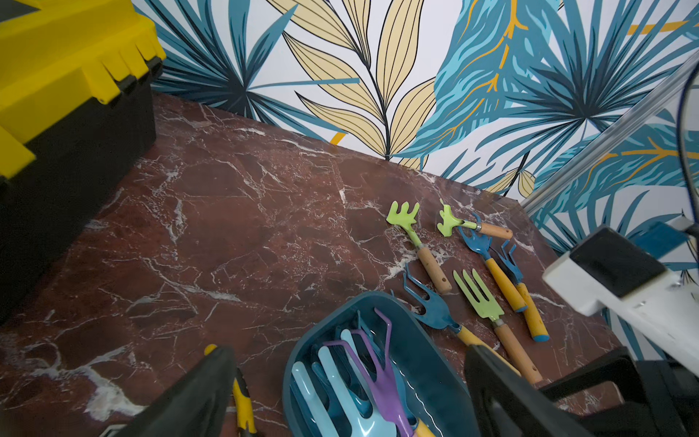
In the pointing direction, the distance still to close between the jaws and the yellow toolbox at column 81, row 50 is 7.2 inches.
Taken left-right from the claw, the yellow toolbox is located 8.9 inches left.
In the camera picture, the jaws need to travel toward the yellow toolbox by going up.
